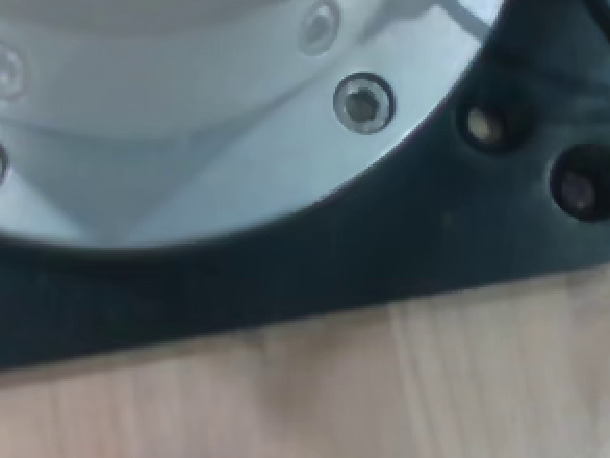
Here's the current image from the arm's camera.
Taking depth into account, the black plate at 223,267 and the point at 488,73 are 4.7 cm apart.
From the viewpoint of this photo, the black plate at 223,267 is 16.8 cm away.
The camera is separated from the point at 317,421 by 18.9 cm.
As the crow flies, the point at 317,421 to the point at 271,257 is 3.2 cm.
